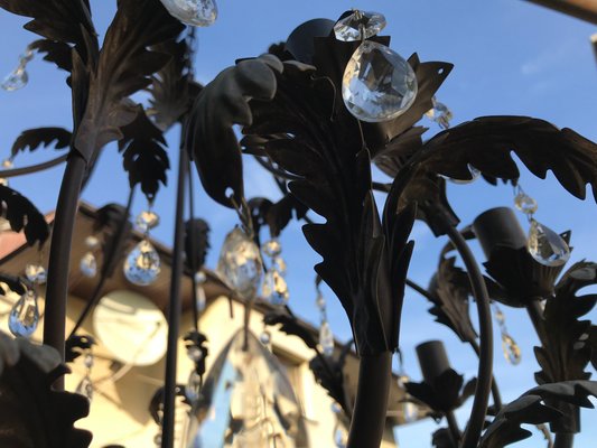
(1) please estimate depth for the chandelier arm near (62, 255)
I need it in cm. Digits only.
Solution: 45.6
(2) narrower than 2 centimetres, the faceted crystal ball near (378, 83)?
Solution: nope
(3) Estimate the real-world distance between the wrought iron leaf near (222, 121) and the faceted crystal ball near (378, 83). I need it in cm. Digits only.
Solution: 11.0
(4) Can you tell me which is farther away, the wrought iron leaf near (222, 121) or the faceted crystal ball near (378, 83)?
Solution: faceted crystal ball
